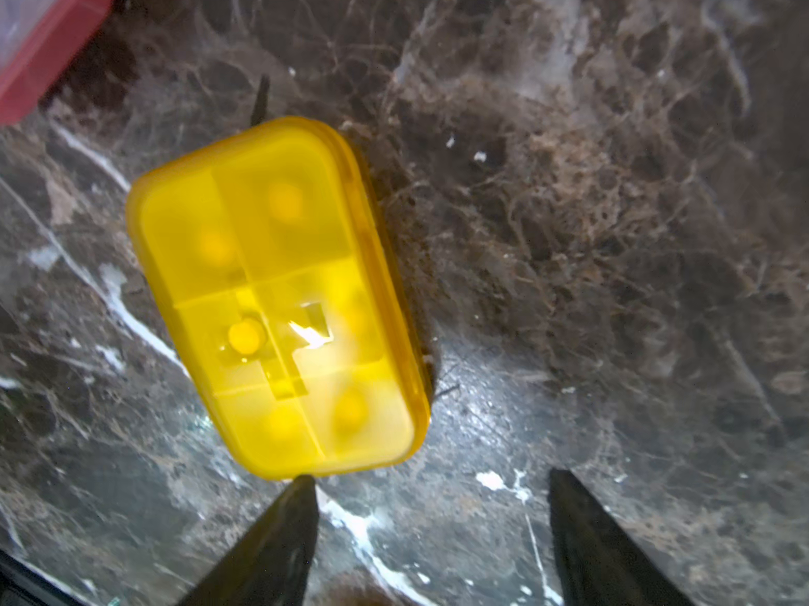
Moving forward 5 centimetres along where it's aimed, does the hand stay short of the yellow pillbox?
no
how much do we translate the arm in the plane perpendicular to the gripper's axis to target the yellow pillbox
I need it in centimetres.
4.6 centimetres left and 4.2 centimetres up
